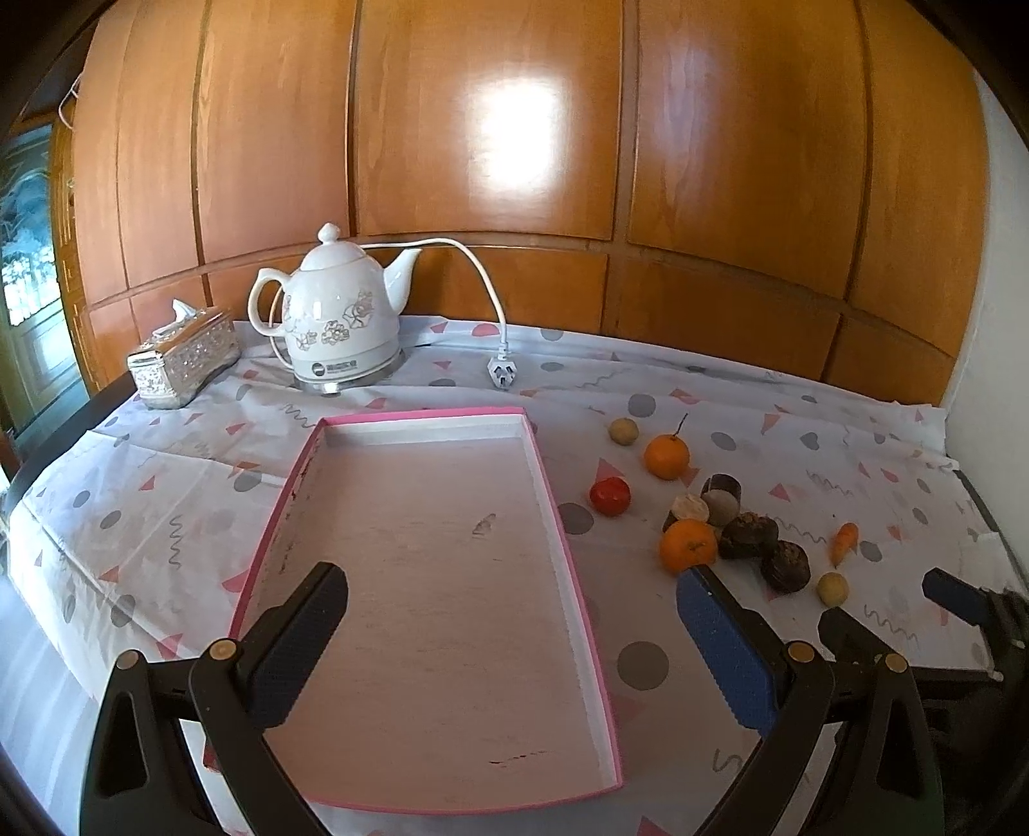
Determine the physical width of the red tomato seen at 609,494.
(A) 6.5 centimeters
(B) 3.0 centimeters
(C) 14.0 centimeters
B
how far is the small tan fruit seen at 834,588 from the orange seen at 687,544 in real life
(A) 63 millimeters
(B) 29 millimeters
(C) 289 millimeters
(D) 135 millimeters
D
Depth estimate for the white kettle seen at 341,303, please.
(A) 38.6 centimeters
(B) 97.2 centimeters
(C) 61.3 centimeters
A
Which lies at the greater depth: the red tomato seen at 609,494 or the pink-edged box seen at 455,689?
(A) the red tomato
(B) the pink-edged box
A
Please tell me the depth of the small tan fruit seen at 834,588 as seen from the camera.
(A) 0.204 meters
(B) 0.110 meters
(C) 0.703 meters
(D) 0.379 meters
A
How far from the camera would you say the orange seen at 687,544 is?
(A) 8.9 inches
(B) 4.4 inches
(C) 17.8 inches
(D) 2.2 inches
A
